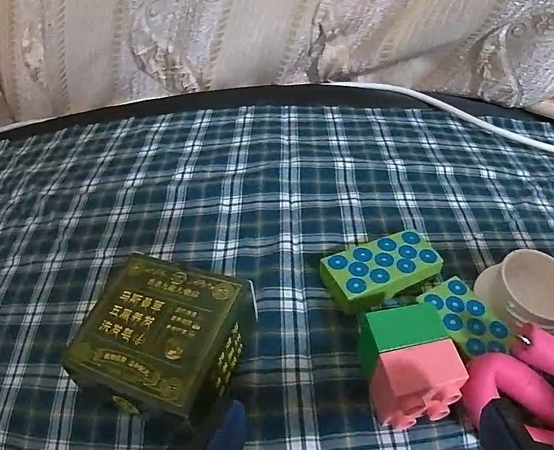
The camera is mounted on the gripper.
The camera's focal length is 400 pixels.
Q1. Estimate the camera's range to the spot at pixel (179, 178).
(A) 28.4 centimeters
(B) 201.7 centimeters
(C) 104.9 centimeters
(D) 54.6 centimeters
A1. A

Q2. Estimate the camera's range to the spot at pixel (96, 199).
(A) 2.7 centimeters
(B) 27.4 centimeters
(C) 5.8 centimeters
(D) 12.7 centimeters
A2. B

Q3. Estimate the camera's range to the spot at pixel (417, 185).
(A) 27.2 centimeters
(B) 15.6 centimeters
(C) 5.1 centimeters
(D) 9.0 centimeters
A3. A

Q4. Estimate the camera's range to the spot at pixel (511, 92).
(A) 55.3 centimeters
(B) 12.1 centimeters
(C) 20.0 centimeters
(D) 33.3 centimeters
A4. D

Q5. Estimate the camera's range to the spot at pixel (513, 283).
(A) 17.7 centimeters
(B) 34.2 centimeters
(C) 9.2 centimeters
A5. A

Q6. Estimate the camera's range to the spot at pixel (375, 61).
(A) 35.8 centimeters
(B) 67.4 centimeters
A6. A

